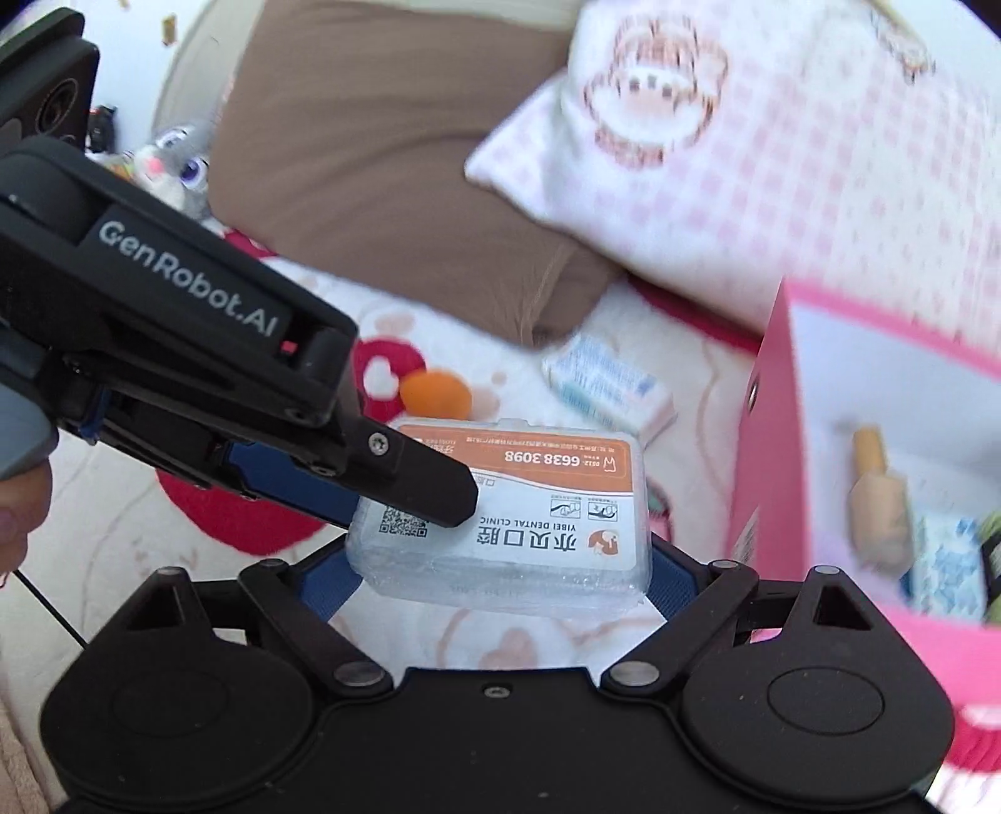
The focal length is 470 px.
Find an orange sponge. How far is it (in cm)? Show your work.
Position in the image: (432, 394)
Endpoints: (399, 391), (472, 396)
Size in pixels = √((472 − 399)² + (396 − 391)²) = 73 px
Actual size ≈ 4.9 cm
Distance = focal length × actual size ÷ size in pixels = 470 × 4.9 ÷ 73 = 31.5 cm
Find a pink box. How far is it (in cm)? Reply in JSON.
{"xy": [836, 365], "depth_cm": 25.0}
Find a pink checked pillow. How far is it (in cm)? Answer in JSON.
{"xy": [727, 148], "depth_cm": 25.9}
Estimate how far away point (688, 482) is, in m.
0.268
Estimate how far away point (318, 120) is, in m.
0.406
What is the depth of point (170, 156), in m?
0.495
